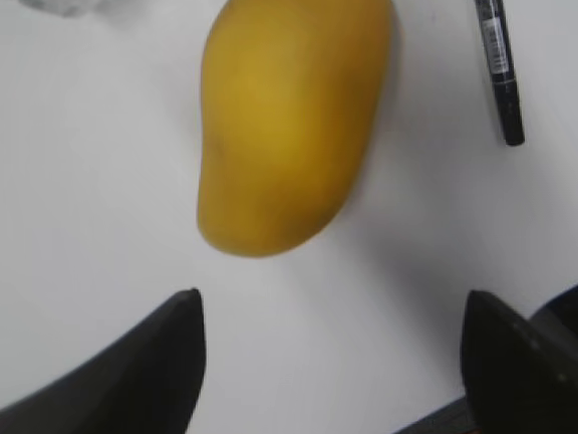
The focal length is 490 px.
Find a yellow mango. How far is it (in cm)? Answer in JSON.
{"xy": [295, 58], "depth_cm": 15.2}
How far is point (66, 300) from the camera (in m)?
0.240
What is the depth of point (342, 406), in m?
0.257
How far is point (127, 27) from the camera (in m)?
0.201
